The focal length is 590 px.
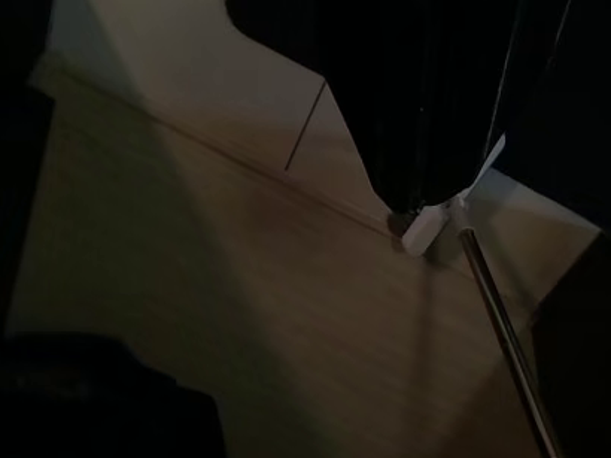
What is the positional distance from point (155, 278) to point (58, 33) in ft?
1.21

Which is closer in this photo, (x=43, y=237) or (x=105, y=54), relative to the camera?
(x=105, y=54)

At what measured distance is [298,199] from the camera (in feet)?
2.75

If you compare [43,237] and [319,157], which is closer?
[319,157]

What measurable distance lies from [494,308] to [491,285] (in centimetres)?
3.0

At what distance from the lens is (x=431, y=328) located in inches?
34.69

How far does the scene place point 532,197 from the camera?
2.457ft

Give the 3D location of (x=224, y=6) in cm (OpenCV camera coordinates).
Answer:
(-9.7, -26.8, 74.4)

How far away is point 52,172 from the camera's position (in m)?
0.92

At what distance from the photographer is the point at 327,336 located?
36.76 inches

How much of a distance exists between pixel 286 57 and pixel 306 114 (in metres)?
0.07

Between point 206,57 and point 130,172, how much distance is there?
0.699ft

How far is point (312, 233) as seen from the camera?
856 mm

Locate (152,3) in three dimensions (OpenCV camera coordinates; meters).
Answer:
(-0.186, -0.276, 0.765)

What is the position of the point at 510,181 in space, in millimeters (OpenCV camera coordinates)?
(264, -63, 746)

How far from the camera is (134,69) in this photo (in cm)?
81.1

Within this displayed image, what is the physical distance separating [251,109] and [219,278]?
27.4 cm

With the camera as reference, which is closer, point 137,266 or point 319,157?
point 319,157

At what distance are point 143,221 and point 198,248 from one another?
9.1 centimetres

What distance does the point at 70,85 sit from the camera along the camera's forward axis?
0.84 metres

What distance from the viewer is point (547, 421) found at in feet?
1.48
